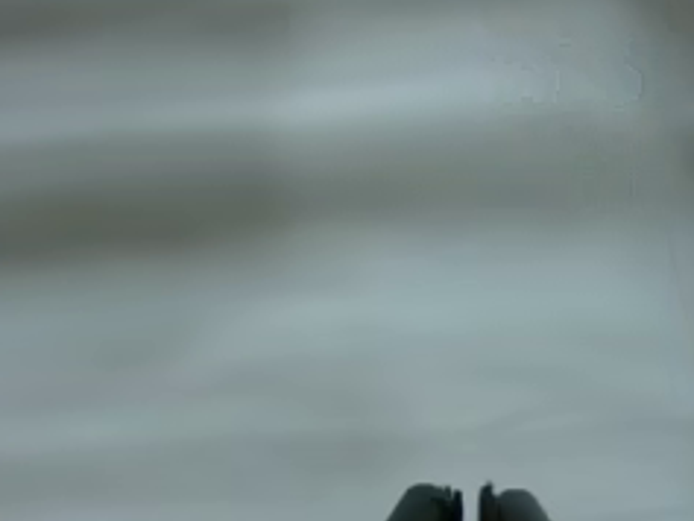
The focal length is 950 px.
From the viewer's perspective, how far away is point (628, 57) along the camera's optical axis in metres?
0.12

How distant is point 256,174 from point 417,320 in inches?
1.22

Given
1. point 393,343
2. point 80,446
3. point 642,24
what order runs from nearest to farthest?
1. point 642,24
2. point 393,343
3. point 80,446

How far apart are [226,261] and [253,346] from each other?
0.045 feet

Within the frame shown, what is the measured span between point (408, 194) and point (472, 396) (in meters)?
0.03

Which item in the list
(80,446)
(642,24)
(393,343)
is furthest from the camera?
(80,446)

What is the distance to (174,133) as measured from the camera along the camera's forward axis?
137 millimetres

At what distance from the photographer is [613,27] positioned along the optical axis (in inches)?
4.57

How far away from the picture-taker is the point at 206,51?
13.1 cm

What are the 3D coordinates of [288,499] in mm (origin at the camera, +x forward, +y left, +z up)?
(156, 9, -37)

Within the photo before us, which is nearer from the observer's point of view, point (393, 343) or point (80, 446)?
point (393, 343)

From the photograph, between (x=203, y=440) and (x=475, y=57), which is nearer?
(x=475, y=57)

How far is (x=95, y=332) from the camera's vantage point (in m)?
0.15

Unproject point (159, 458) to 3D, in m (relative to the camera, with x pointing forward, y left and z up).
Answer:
(0.158, 0.029, -0.031)

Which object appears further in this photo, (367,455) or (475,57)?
(367,455)

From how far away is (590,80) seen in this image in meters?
0.12

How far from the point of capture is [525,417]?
140 mm

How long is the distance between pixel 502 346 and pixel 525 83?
3.9cm

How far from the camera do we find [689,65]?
0.12 meters

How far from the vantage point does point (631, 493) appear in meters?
0.14

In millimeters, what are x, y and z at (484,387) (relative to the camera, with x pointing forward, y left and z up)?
(140, -20, -19)

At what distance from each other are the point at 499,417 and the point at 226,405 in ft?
0.14
